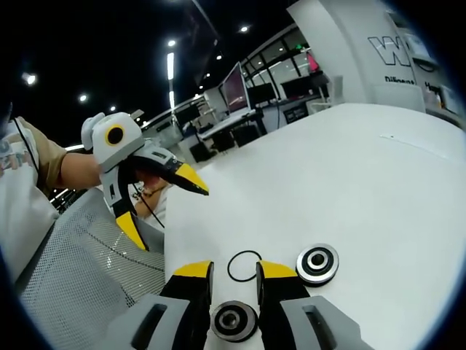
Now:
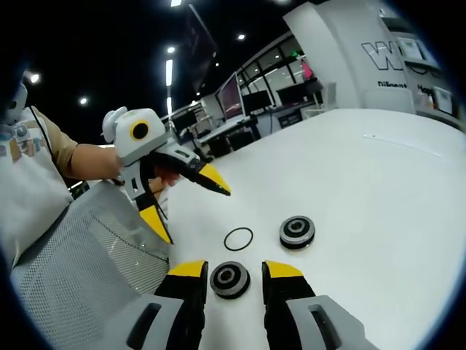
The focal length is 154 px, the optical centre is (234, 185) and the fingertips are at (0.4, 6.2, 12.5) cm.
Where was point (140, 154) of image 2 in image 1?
[117, 159]
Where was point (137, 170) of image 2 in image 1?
[115, 175]
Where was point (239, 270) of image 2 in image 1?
[244, 311]
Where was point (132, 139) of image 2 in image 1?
[108, 145]
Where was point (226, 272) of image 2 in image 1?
[229, 315]
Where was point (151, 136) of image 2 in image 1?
[127, 140]
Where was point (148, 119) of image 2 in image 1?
[123, 123]
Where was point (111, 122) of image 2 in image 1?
[88, 129]
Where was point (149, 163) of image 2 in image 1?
[131, 167]
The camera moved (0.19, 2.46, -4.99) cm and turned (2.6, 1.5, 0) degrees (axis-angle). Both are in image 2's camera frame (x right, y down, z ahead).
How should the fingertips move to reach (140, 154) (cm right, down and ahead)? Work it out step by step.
In image 1: (117, 159)
Lens distortion: too large to triangulate
Depth by eye ≈ 18.6 cm
Right of the camera ≈ -13.4 cm
Down from the camera ≈ -4.4 cm
From the fingertips = (right, down, depth) − fingertips = (-13.4, -4.4, 18.6) − (0.4, 6.2, 12.5) = (-13.8, -10.6, 6.1) cm
Between the fingers? no
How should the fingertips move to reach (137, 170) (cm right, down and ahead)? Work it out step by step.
In image 1: (115, 175)
Lens distortion: too large to triangulate
Depth by eye ≈ 18.1 cm
Right of the camera ≈ -13.4 cm
Down from the camera ≈ -2.1 cm
From the fingertips = (right, down, depth) − fingertips = (-13.4, -2.1, 18.1) − (0.4, 6.2, 12.5) = (-13.8, -8.3, 5.6) cm
Between the fingers? no
